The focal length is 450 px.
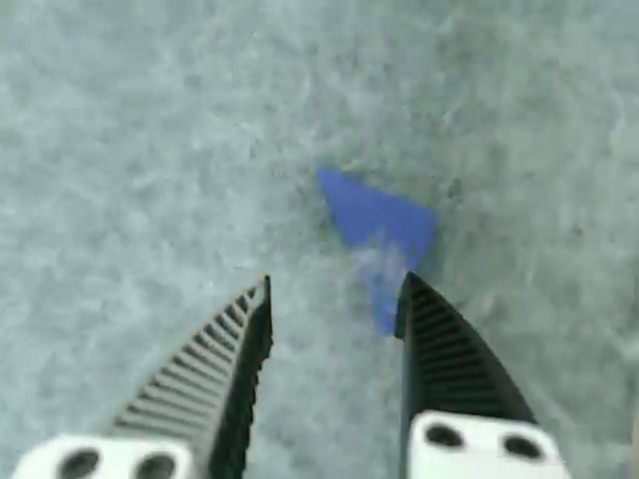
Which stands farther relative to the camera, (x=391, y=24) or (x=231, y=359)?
(x=391, y=24)

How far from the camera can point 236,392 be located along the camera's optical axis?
3.51 inches

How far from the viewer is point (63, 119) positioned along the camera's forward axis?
0.16 meters

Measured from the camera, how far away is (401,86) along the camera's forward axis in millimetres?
168

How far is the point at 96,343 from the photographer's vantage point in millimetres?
165

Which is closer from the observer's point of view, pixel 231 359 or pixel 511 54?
pixel 231 359

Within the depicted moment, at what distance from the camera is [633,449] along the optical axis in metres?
0.17

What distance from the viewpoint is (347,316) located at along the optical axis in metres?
0.17

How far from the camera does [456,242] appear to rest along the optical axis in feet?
0.56

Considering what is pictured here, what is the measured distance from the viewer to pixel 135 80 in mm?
165

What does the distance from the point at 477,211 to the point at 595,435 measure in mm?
99

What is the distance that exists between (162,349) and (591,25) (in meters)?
0.20

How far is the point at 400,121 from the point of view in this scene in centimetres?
16.8

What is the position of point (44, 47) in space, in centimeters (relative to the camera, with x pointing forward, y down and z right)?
(16.4, -7.0, -10.0)

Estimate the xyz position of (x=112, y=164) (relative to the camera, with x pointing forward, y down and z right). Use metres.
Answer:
(0.164, -0.027, -0.075)

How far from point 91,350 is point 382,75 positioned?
147mm

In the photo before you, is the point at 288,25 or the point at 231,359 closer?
the point at 231,359

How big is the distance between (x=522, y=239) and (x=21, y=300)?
0.610 ft

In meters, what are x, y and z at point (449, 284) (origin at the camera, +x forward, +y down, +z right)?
(0.169, 0.017, 0.049)

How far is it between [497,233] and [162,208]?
0.12 meters

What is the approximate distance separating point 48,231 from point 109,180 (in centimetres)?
2.9
